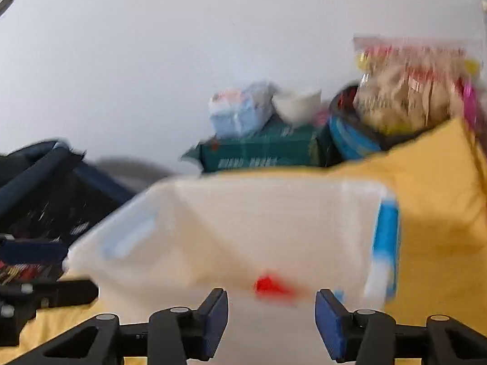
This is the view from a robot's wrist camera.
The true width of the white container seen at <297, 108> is 9.1 centimetres.
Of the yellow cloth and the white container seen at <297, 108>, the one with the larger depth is the white container.
